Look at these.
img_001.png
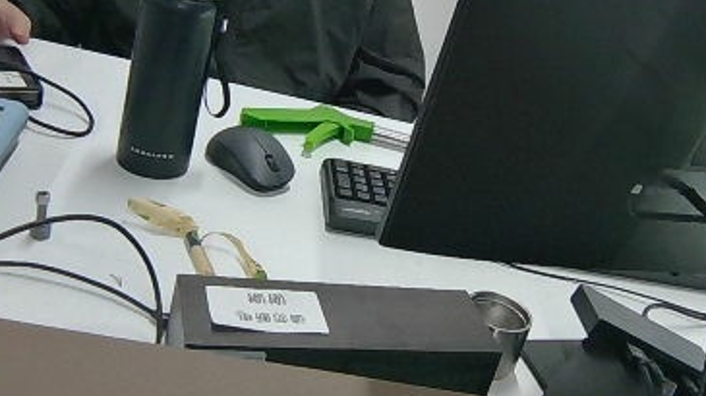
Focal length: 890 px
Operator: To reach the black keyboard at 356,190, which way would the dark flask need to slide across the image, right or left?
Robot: right
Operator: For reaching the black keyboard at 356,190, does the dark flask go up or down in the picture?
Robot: down
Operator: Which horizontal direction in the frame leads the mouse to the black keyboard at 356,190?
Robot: right
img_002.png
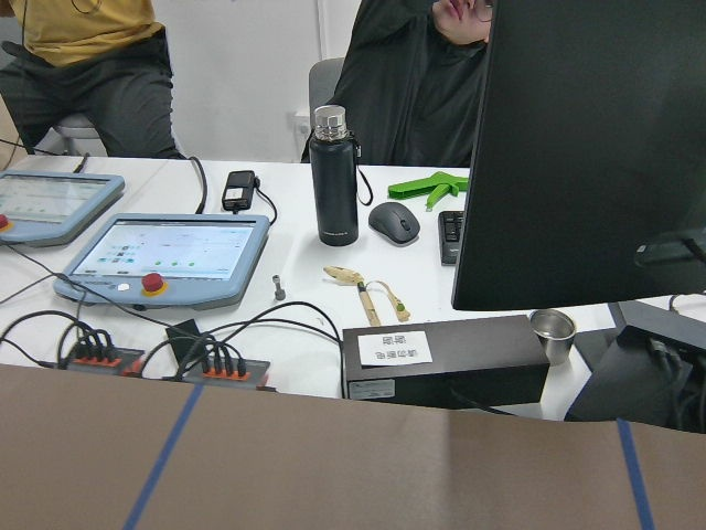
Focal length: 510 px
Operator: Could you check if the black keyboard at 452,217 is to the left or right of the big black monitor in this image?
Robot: left
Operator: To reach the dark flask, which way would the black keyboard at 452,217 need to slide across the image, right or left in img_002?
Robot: left
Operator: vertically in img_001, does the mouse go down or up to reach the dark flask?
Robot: up
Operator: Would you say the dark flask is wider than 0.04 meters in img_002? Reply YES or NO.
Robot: YES
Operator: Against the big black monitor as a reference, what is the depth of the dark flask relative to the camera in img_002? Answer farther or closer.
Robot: farther
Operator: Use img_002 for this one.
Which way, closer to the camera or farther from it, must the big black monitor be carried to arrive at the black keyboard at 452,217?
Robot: farther
